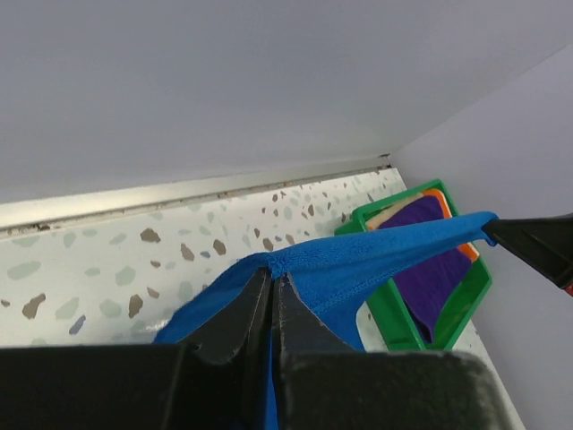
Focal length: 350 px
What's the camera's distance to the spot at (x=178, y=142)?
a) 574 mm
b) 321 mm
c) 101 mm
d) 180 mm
b)
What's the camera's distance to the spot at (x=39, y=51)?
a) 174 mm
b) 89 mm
a)
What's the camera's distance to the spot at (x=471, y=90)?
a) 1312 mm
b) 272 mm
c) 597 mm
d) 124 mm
c)
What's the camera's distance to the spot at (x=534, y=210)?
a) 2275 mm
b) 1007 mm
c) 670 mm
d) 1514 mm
c)
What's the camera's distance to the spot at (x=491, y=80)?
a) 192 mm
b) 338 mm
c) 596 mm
c)
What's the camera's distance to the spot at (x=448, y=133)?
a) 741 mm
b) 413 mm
a)
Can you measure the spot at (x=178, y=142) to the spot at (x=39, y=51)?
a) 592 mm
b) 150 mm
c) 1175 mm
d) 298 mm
b)
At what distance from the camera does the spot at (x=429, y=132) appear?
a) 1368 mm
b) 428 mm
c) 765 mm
c)
